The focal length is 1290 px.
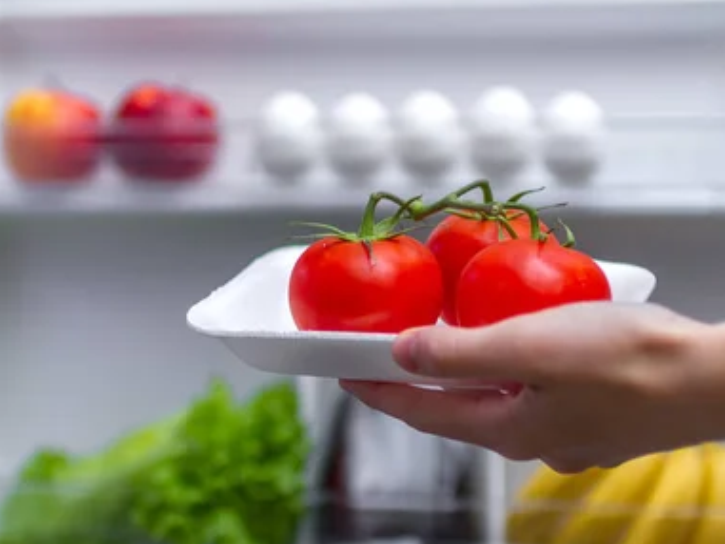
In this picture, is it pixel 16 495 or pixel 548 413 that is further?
pixel 16 495

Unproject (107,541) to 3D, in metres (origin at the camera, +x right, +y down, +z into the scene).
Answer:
(-0.26, 0.27, 1.29)

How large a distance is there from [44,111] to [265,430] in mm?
385

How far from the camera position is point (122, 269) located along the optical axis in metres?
1.41

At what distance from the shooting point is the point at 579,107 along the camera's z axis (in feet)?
4.01

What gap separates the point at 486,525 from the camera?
4.09ft

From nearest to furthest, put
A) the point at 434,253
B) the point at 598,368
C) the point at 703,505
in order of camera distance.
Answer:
the point at 598,368 → the point at 434,253 → the point at 703,505

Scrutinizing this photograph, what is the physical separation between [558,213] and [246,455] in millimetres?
377

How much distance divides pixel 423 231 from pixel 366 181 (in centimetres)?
27

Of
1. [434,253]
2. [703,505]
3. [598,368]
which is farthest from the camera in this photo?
[703,505]

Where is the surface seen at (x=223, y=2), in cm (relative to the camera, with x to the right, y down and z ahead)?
(-14, -28, 133)

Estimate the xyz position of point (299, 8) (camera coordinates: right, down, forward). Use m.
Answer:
(-0.06, -0.27, 1.31)

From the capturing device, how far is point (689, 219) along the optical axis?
134 cm

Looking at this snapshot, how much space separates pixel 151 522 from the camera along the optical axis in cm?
125

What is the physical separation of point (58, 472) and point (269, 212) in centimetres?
34

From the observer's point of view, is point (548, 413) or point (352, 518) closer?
point (548, 413)

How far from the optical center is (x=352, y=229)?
4.54 feet

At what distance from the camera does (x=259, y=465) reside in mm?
1239

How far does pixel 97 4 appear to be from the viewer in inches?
52.8

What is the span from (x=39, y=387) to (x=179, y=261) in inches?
8.3

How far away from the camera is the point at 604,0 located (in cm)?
126

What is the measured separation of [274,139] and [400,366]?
0.71 meters
